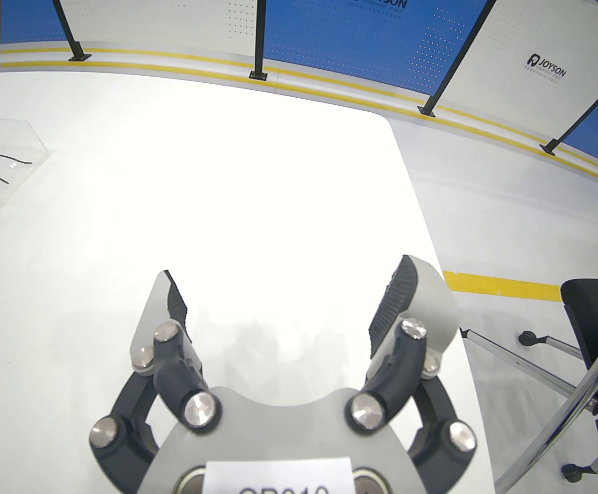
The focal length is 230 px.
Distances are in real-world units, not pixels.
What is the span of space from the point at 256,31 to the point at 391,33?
954mm

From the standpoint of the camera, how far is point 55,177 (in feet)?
0.806

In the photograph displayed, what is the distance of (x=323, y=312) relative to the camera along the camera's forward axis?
0.206 m

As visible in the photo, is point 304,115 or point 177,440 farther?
point 304,115

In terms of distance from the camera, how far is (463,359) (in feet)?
0.672

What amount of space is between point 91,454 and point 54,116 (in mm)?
426

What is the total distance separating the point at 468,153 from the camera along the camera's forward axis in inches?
70.09

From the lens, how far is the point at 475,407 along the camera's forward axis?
0.183 m

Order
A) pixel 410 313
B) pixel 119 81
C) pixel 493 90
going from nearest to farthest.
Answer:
pixel 410 313 → pixel 119 81 → pixel 493 90

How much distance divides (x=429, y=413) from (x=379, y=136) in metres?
0.420

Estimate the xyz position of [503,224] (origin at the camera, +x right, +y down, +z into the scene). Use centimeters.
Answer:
(142.6, -17.5, 143.1)

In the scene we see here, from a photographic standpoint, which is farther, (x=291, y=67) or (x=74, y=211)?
(x=291, y=67)

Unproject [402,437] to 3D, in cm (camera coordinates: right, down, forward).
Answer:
(8.2, 13.7, 16.2)

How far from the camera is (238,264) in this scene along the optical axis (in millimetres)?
220

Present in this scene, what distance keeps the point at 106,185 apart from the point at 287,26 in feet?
6.463

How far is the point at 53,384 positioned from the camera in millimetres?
150

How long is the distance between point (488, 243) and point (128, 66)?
270.3cm

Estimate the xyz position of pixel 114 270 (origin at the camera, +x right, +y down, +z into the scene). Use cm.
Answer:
(-15.8, 1.7, 20.0)

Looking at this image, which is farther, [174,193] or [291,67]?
[291,67]

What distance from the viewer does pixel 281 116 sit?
1.229ft

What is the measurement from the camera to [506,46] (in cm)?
137.9

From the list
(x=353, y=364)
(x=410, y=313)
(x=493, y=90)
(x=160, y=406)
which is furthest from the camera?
(x=493, y=90)

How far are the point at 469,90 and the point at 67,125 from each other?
100.27 inches
